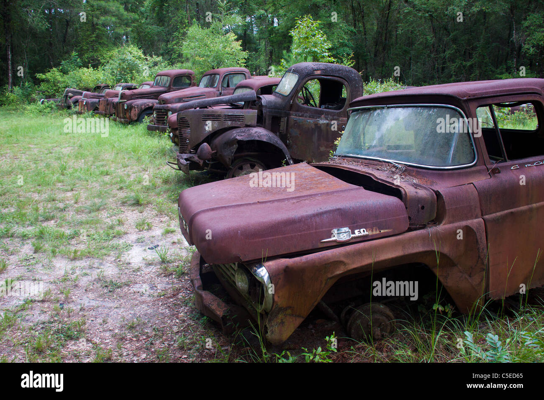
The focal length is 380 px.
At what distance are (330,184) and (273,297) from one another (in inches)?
44.7

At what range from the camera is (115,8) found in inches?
1312

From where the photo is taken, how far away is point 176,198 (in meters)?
6.82

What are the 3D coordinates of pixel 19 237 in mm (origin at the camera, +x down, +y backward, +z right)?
(500, -5180, -3405)

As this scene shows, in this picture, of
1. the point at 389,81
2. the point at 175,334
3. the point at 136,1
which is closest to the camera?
the point at 175,334

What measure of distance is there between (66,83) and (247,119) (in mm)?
20873

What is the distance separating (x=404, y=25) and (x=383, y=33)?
271 centimetres

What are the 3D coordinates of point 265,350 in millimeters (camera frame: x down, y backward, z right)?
(1016, -2590, -44)

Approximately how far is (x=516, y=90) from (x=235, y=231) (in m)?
2.54

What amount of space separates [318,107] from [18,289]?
524 centimetres

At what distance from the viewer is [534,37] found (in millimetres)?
21484

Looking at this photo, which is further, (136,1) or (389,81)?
(136,1)

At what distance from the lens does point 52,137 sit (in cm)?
1267

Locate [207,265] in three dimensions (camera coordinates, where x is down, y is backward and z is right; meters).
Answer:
(0.62, -3.67, -0.62)

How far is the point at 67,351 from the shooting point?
2.91 metres

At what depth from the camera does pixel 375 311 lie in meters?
2.78

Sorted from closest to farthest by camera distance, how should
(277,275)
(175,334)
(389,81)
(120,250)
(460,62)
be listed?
(277,275) < (175,334) < (120,250) < (389,81) < (460,62)

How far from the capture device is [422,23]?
32.7 m

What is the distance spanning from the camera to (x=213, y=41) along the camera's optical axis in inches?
766

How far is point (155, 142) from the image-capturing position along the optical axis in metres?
11.1

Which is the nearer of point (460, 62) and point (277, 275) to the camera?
point (277, 275)

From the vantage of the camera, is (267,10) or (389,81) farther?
(267,10)

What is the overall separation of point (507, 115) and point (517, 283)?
8689mm
